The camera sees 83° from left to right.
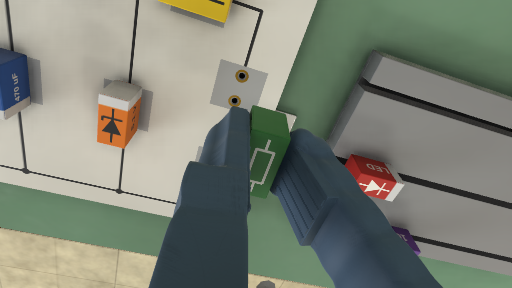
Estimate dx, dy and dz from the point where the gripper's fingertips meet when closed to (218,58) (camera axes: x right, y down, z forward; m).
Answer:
(-0.018, -0.053, 0.040)

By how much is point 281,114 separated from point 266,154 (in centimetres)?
2.6

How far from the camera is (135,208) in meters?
0.258

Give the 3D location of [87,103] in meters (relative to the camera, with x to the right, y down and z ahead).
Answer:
(-0.119, -0.029, 0.206)

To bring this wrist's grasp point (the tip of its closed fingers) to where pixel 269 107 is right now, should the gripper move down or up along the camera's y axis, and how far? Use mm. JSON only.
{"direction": "up", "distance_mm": 23}

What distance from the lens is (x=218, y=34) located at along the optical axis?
0.599 feet

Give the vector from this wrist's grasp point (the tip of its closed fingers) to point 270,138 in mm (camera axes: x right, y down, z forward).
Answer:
(13, 1, -25)

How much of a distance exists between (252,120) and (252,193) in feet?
0.119

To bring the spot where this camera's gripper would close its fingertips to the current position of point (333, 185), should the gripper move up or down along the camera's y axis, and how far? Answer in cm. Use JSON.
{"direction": "down", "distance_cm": 1.9}

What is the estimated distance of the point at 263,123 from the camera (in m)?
0.131

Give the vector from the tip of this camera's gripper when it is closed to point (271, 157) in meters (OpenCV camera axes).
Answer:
(0.014, 0.009, -0.020)

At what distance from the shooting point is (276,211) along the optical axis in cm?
29.0

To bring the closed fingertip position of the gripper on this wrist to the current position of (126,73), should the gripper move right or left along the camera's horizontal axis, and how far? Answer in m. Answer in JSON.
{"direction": "left", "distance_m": 0.080}

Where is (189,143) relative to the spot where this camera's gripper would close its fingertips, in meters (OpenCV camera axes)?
(-0.044, 0.003, 0.073)

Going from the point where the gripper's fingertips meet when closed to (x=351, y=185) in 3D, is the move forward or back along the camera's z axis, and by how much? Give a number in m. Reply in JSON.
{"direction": "back", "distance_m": 0.036}

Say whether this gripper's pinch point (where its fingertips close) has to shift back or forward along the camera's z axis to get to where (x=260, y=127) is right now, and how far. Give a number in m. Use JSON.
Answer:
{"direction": "back", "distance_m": 0.024}

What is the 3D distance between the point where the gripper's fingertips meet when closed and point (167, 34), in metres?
0.087

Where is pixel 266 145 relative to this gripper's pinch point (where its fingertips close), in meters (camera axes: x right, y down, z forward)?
(0.011, 0.004, -0.023)

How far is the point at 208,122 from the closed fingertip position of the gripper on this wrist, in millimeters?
71
